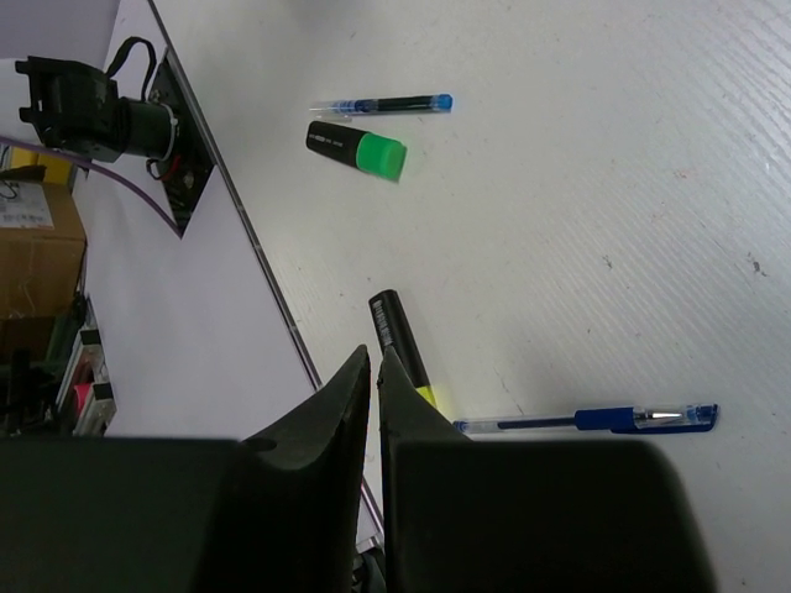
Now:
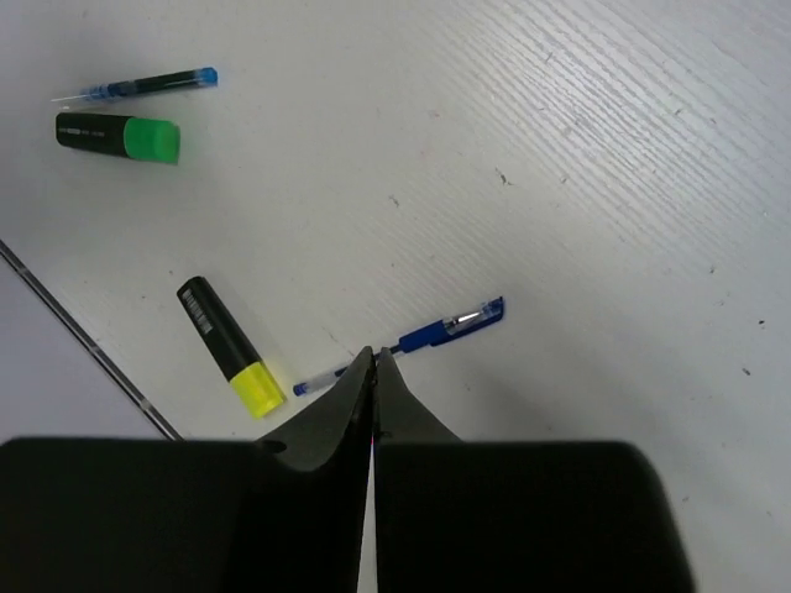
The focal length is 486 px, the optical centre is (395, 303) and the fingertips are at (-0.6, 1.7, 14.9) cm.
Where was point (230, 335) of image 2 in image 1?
[406, 353]
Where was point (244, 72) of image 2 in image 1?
[479, 102]
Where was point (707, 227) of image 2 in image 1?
out of view
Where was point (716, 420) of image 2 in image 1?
out of view
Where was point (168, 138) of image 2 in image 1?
[394, 157]
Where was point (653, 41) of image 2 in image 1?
out of view
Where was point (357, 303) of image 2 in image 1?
[539, 360]
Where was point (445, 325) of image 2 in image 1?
[634, 415]
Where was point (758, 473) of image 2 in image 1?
out of view
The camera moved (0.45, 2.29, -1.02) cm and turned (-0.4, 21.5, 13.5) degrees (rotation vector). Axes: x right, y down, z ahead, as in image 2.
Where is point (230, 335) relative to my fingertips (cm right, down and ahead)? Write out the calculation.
Same point in image 1: (406, 353)
Lens distortion: small
Without the rotation = (406, 353) rotated by (0.4, -21.5, -13.5) degrees = (230, 371)
Shift in y = 371 - 335 = 36 px
Pixels from centre = 371 - 303 = 68 px
Depth = (focal length * move down - pixels from centre * move ahead) / shift = (486 * 2.29 - 68 * (-1.02)) / 36 = (1112.94 - (-69.36)) / 36 = 1182.3 / 36 = 32.8 cm
Right of the camera = (x - centre x) * depth / focal length = (230 - 395) * 32.8 / 486 = -11.1 cm
Down from the camera = (y - centre y) * depth / focal length = (335 - 303) * 32.8 / 486 = 2.2 cm
From the fingertips = (right, down, depth) - fingertips = (-11.1, 2.2, 32.8) - (-0.6, 1.7, 14.9) = (-10.5, 0.5, 17.9) cm
Would the fingertips close on that exact spot? no
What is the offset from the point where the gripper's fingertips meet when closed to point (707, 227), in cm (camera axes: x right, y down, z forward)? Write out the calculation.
Same point in image 1: out of view, so can't triangulate
Depth ≈ 22.7 cm
Right of the camera ≈ 14.8 cm
Down from the camera ≈ -3.6 cm
From the fingertips = (right, down, depth) - fingertips = (14.8, -3.6, 22.7) - (-0.6, 1.7, 14.9) = (15.4, -5.3, 7.8) cm
Would the fingertips close on that exact spot? no
